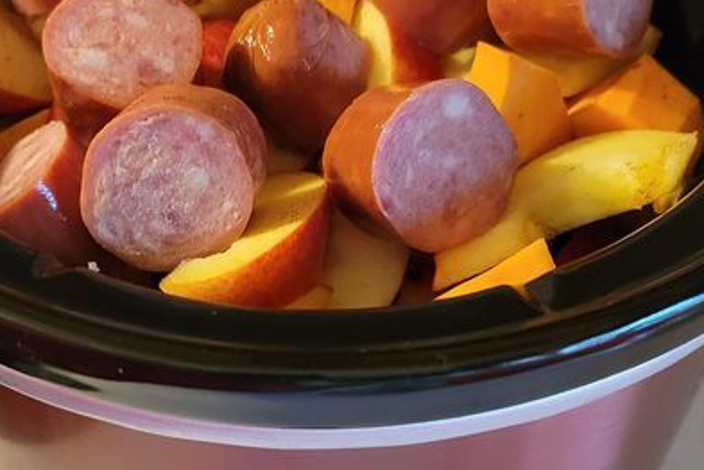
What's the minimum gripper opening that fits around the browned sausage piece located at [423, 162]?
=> 4.1 cm wide.
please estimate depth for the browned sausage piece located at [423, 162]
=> Around 48.5 cm.
